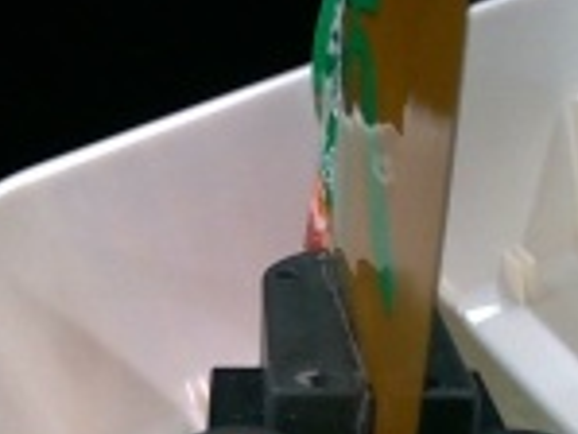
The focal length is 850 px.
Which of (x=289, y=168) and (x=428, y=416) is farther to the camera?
(x=289, y=168)

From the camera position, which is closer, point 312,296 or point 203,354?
point 312,296

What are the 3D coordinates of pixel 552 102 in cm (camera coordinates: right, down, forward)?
(7.2, -3.1, 23.5)

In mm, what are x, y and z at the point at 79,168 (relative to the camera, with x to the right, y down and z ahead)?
(-49, -11, 195)

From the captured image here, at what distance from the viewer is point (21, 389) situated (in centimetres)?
18.4

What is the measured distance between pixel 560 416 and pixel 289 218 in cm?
8.6

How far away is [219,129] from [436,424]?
13.8cm

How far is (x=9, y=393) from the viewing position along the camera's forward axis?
177 millimetres

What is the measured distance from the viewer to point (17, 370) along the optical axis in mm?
184

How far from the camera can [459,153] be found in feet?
0.759

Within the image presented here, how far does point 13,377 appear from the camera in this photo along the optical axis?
18.1 cm

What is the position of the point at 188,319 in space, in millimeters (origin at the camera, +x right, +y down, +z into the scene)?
(-27, 28, 223)

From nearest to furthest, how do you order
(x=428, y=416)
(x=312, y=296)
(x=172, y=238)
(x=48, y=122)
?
(x=428, y=416)
(x=312, y=296)
(x=172, y=238)
(x=48, y=122)

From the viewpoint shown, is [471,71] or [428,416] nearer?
[428,416]

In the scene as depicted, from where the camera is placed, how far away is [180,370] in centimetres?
23.0

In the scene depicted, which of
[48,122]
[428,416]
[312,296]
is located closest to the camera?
[428,416]

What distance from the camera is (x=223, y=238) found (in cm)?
21.6

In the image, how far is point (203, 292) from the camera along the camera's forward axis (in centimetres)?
22.1

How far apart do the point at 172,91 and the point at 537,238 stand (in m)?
0.720

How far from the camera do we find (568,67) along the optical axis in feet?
0.762

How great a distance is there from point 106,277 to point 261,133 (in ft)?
0.172

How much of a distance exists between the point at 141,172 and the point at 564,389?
4.91 inches

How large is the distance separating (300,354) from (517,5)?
6.32 inches
